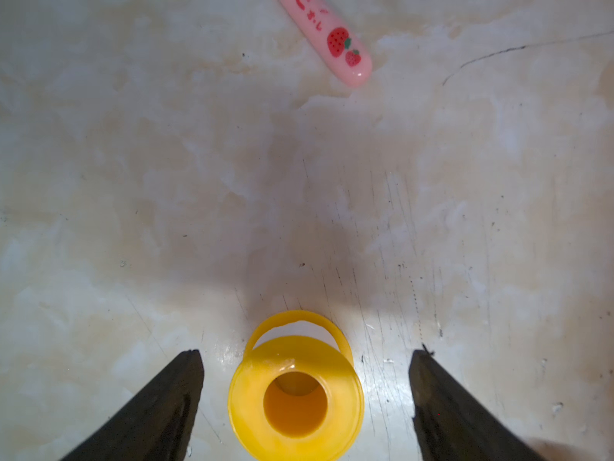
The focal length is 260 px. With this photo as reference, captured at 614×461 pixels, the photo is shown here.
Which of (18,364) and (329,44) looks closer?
(329,44)

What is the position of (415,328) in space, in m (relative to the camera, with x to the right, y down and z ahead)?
(0.053, 0.045, 0.131)

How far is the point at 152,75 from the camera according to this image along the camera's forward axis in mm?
119

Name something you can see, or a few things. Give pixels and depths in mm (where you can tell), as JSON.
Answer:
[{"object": "yellow tape spool", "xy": [295, 398]}, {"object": "pink strawberry-printed handle", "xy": [330, 43], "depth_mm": 109}]

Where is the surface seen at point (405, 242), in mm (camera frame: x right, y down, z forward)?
(47, 5, 127)

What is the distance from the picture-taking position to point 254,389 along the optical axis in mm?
103

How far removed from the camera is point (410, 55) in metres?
0.12

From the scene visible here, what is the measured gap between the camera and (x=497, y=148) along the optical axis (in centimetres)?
12.2

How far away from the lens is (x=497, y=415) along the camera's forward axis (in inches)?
5.29

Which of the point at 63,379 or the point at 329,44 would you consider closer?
the point at 329,44

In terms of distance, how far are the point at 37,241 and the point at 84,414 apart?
0.294ft

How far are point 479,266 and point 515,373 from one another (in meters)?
0.05

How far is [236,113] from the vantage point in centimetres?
12.1

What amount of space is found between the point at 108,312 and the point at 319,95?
0.485ft

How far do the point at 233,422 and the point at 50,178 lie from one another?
141mm

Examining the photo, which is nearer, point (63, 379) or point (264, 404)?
point (264, 404)

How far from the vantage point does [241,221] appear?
0.13 m

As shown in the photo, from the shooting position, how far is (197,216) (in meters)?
0.13
